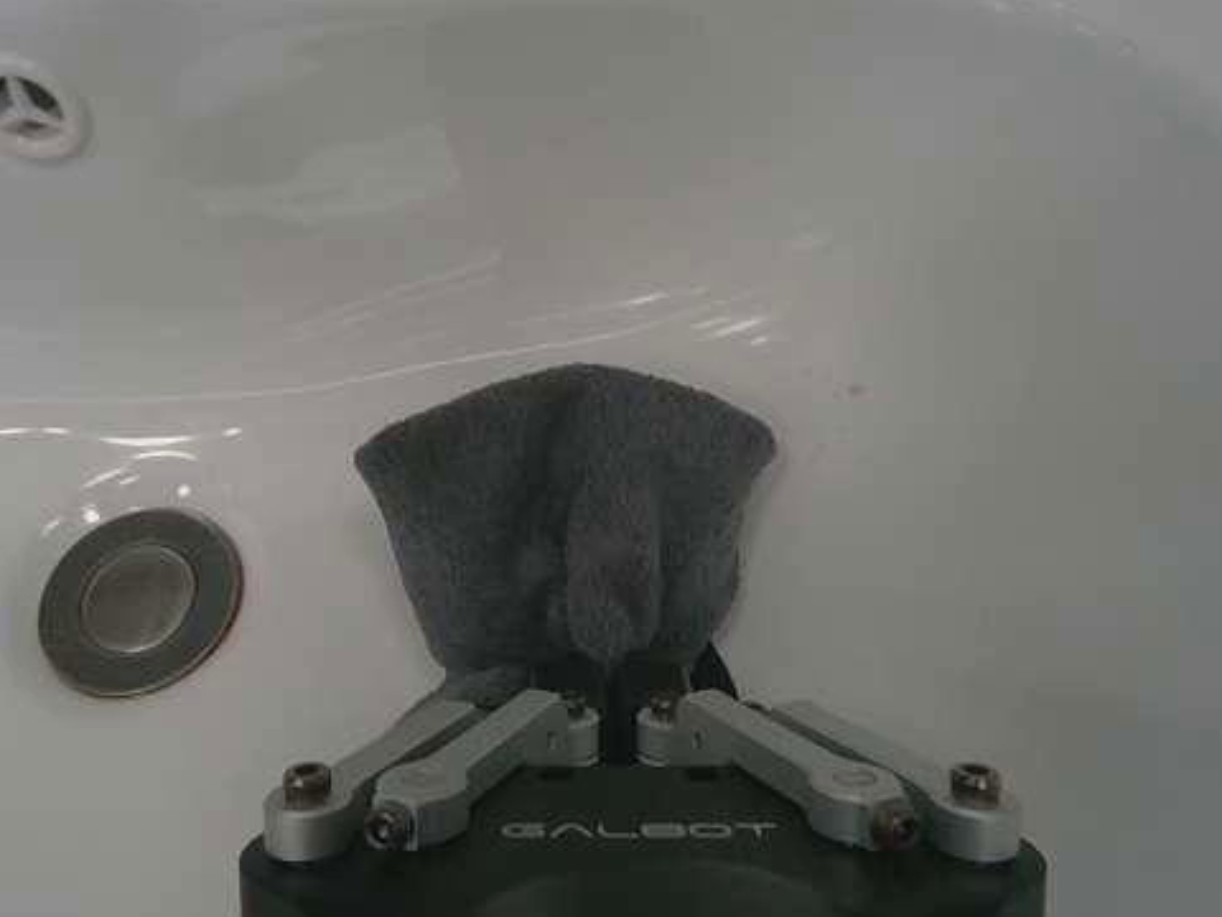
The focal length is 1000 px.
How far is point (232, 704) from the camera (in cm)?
27.0
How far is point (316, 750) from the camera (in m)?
0.259
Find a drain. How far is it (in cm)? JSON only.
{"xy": [138, 599], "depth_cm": 28.8}
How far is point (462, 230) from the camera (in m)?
0.268
